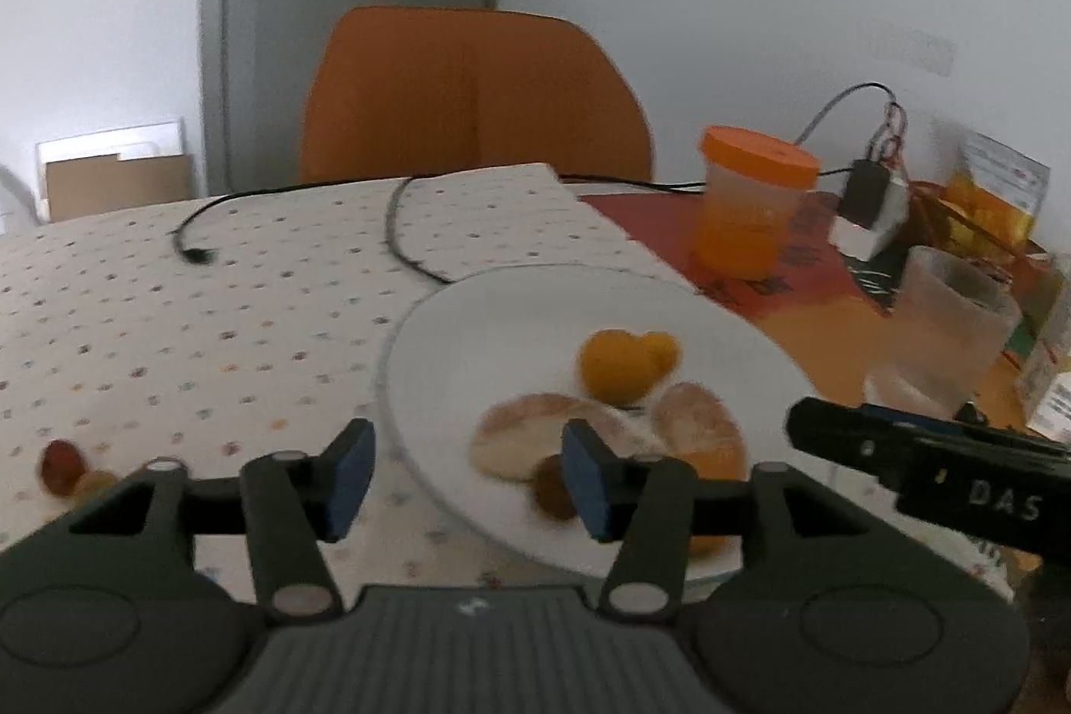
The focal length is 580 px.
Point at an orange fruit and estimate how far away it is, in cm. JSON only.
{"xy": [616, 367], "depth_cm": 26.2}
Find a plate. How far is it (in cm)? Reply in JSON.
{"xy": [497, 335], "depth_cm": 29.4}
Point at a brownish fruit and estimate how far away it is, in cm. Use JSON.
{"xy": [64, 464], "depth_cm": 18.6}
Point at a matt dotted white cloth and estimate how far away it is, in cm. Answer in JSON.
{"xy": [77, 332], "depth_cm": 28.3}
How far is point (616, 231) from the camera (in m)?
0.464
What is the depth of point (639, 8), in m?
1.087
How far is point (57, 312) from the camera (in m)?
0.297
